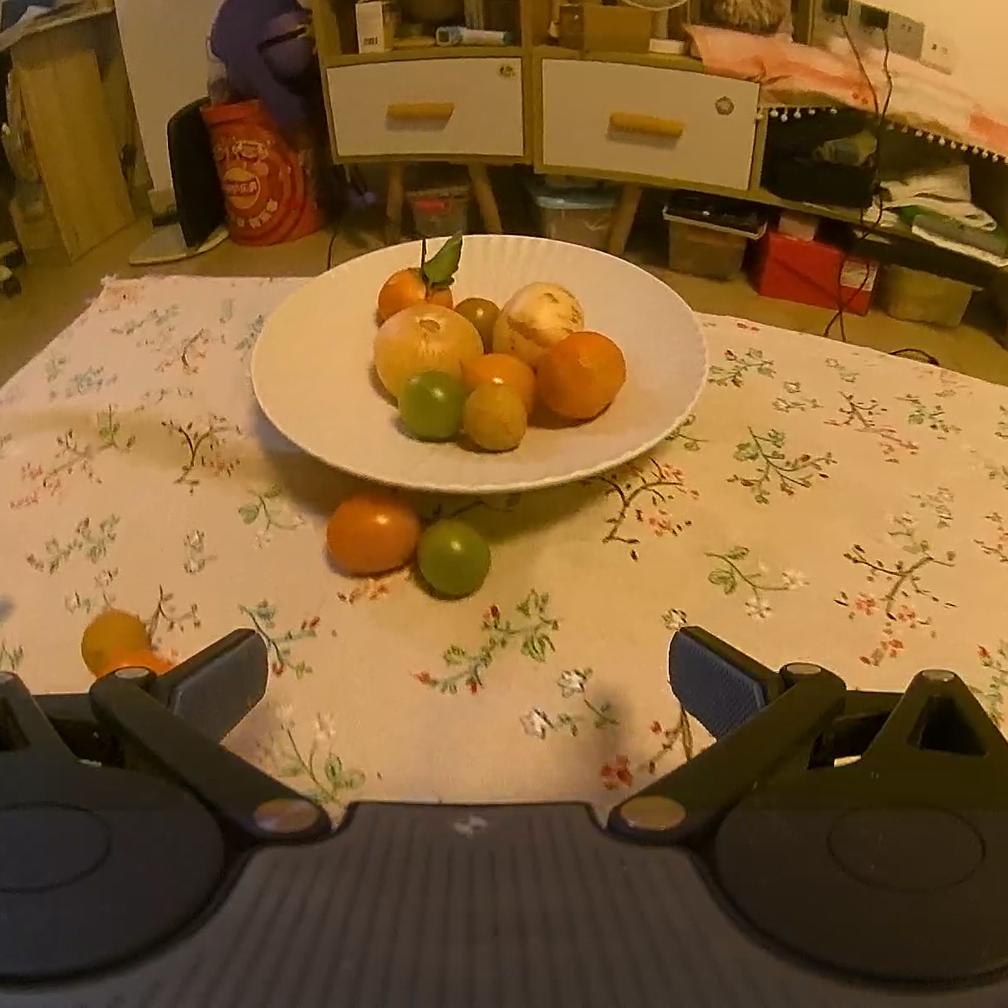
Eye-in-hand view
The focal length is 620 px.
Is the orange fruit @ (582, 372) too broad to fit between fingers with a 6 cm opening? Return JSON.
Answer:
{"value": false}
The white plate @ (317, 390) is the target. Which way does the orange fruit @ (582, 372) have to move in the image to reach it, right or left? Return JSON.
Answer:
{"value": "left"}
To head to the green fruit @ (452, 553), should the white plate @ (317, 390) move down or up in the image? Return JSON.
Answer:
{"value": "down"}
